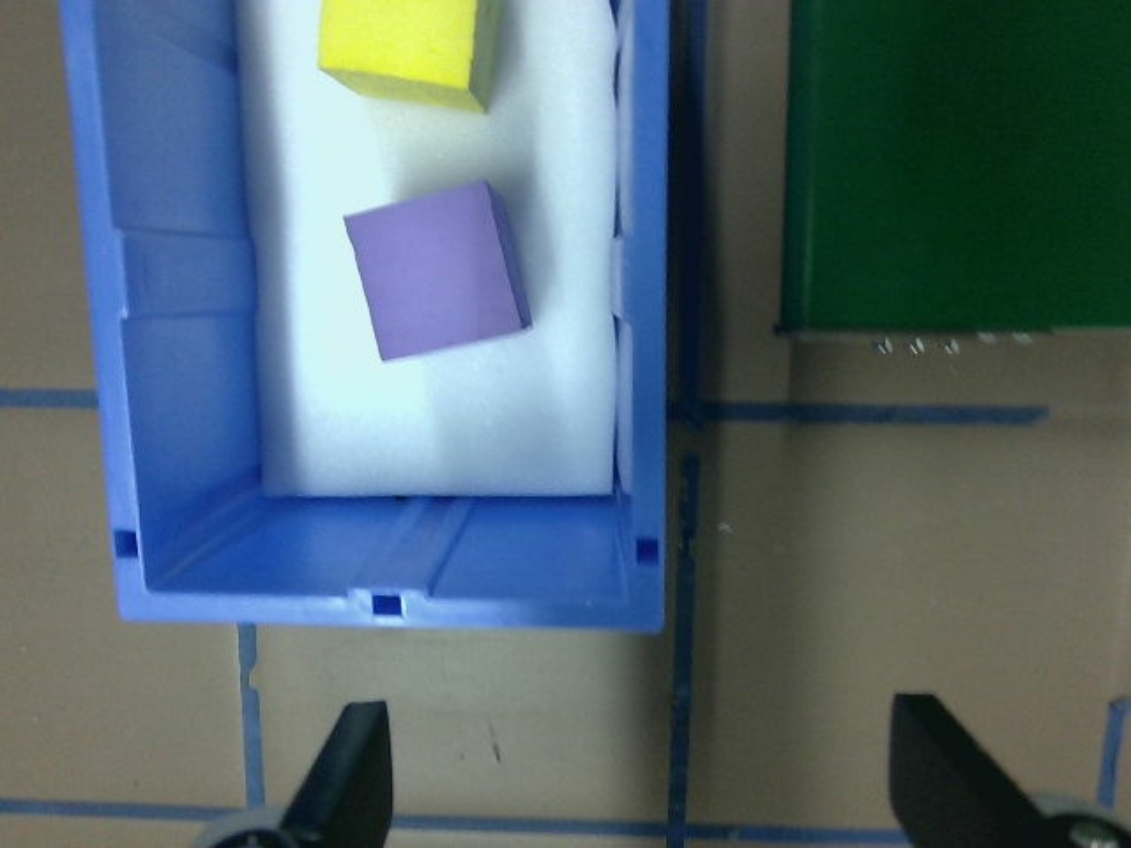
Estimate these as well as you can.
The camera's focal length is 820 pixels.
**Question:** What is the distance between the camera and the purple block near x=437, y=269?
Options: 32.6 centimeters | 65.0 centimeters | 46.0 centimeters
**Answer:** 32.6 centimeters

**Question:** Along the viewing direction, how far away is the yellow block near x=403, y=43?
Options: 31.2 centimeters | 17.5 centimeters
**Answer:** 31.2 centimeters

**Question:** Looking at the picture, what's the actual width of the purple block near x=437, y=269?
Options: 47.2 centimeters | 23.8 centimeters | 12.0 centimeters | 6.0 centimeters
**Answer:** 6.0 centimeters

